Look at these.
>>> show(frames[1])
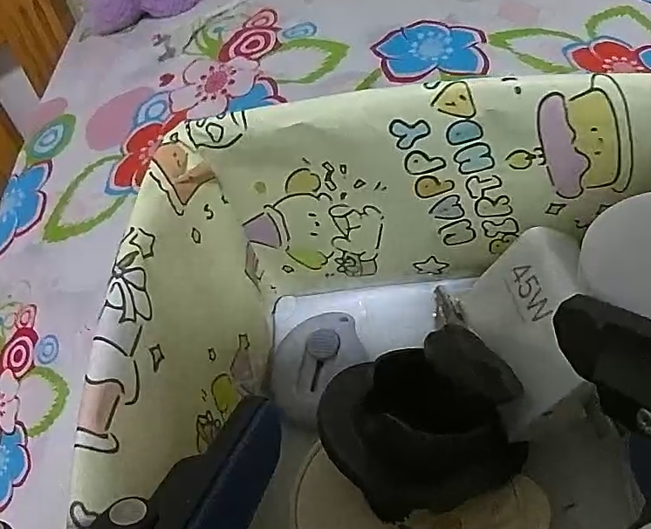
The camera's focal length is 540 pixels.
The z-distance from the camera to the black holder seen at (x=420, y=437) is 5.2 inches.
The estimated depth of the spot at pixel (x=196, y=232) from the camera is 6.3 inches.
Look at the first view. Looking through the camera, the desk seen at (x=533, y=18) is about 13.0 inches away.
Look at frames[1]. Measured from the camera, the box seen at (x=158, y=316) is 5.3 inches away.
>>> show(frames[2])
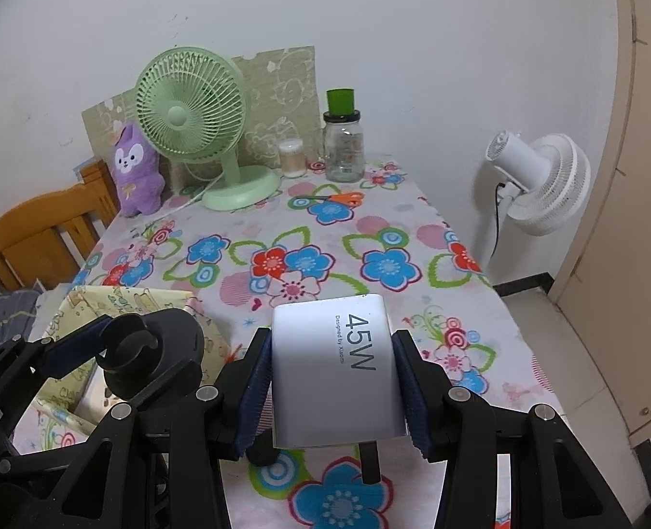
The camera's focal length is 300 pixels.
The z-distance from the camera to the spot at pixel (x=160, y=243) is 19.4 inches.
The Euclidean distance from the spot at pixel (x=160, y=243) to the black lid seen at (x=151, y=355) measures 17.2 inches.
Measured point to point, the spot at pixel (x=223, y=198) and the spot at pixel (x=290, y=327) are 19.8 inches apart.
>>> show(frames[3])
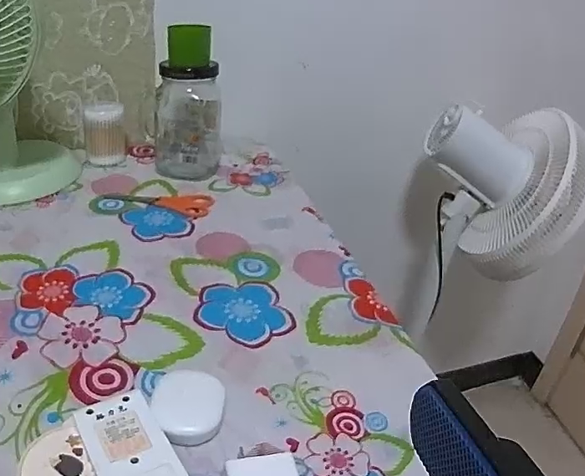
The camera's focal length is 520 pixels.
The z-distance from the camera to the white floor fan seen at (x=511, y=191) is 28.7 inches.
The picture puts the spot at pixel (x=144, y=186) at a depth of 23.4 inches.
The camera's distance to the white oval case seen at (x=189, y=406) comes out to 11.8 inches.
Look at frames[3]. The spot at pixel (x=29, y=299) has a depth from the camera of 15.1 inches.
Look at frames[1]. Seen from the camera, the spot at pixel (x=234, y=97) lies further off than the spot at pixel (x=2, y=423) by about 4.2 inches.
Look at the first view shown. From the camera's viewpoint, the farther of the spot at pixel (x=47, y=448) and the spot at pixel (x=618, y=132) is the spot at pixel (x=47, y=448).
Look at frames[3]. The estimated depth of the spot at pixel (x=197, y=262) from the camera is 18.4 inches.
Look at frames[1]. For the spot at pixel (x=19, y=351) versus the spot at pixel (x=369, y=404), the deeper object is the spot at pixel (x=19, y=351).
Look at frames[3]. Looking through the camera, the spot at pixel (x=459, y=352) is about 48.8 inches away.
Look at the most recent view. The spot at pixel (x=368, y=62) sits 30.4 inches from the camera.
